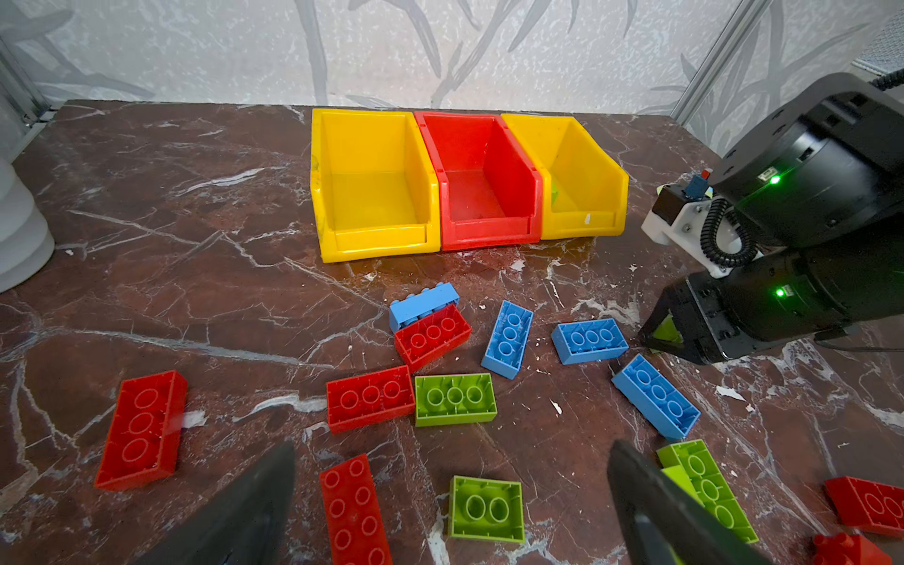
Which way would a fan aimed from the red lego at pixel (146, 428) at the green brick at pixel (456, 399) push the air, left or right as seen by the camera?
right
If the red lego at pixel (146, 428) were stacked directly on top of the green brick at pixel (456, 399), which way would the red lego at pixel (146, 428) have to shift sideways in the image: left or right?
right
